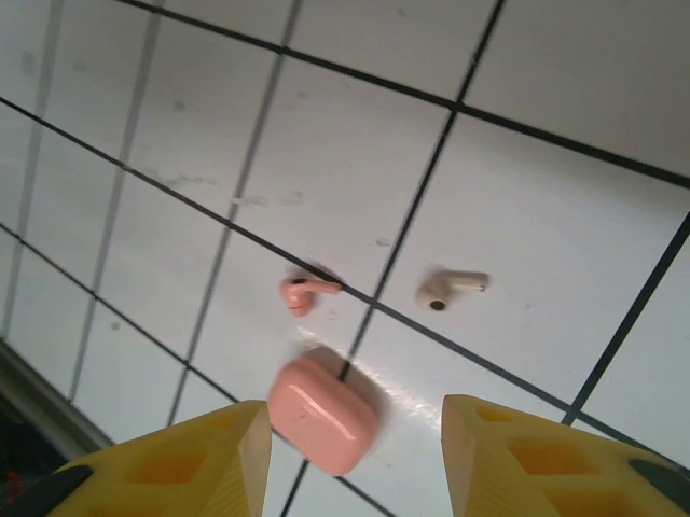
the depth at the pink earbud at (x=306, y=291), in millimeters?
220 millimeters

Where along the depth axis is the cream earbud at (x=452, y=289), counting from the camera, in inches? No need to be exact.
8 inches

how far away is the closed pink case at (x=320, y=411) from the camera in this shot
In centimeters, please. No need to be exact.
21 centimeters

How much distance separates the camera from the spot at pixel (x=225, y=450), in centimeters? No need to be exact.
7 centimeters

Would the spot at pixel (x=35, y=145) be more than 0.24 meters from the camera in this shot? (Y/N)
Y

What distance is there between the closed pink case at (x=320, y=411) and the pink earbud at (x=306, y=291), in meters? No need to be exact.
0.06 meters

